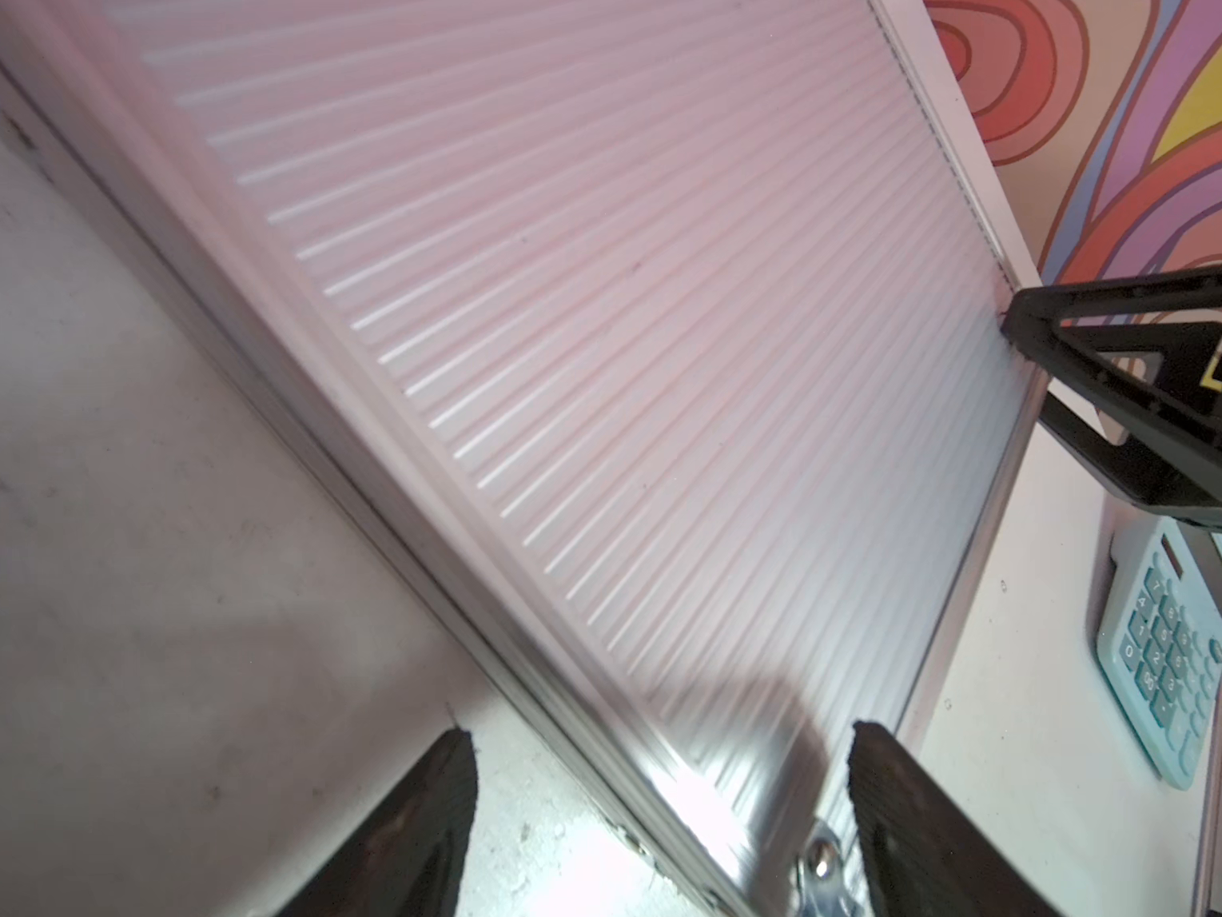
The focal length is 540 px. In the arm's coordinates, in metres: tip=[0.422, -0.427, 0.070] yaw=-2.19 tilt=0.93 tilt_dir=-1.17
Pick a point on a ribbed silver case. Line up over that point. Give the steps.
Ribbed silver case: pixel (633, 316)
Where the gripper would land: (651, 761)
Error right in the image: about -0.013 m
Error up in the image: about 0.072 m
Image right, in the arm's axes = (cos(yaw), sin(yaw)) = (cos(-2.19), sin(-2.19)) = (-0.580, -0.814)
Image up, in the arm's axes = (-sin(yaw), cos(yaw)) = (0.814, -0.580)
Move = error right * image right + error up * image up = -0.013 * (-0.580, -0.814) + 0.072 * (0.814, -0.580) = (0.066, -0.031) m
New position = tip + move = (0.422, -0.427) + (0.066, -0.031) = (0.488, -0.458) m
Length of the move = sqrt(0.066^2 + (-0.031)^2) = 0.073 m
Lined up to begin with (within 0.02 m)? 0.073 >= 0.02, so no
